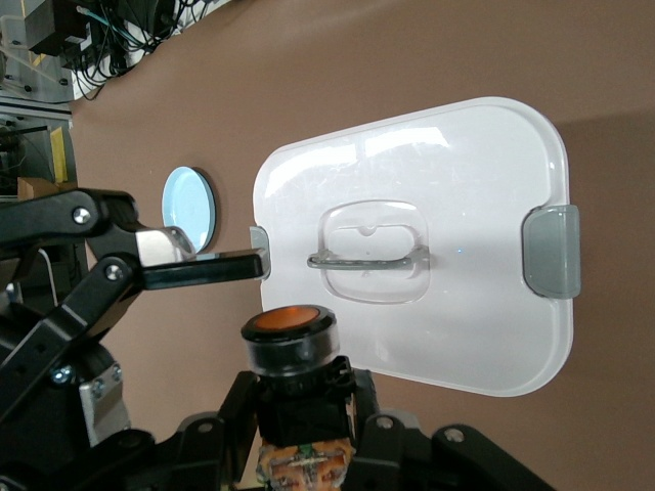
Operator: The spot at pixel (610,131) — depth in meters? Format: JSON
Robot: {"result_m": 0.371}
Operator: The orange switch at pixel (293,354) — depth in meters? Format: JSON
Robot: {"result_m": 0.131}
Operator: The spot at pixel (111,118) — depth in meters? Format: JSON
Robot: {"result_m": 1.053}
